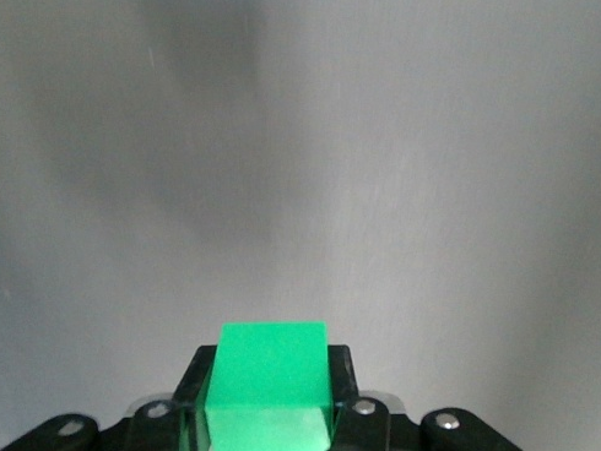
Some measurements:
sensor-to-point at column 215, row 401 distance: 0.128 m.
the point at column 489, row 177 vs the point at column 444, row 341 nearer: The point at column 489, row 177.
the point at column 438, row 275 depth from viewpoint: 0.294 m.
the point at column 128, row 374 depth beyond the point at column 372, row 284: 0.048 m.
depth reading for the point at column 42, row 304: 0.307 m.
